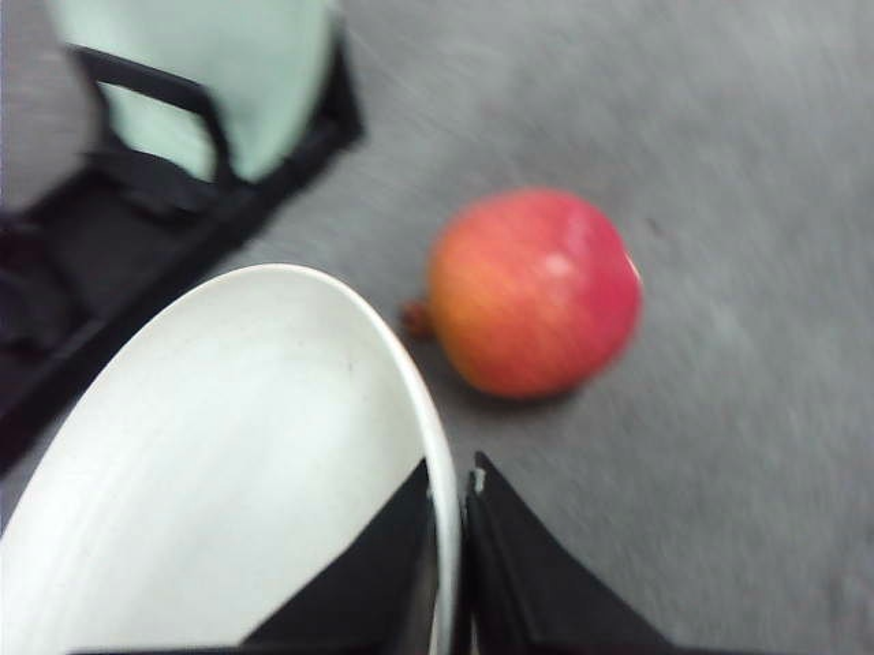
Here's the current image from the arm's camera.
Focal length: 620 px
To grasp the pomegranate near (533, 303), the gripper must open about 0.076 m.
The distance from the camera to the white plate near (168, 524) is 0.181 m.
Seen from the camera, the pomegranate near (533, 303) lies at a depth of 0.200 m.
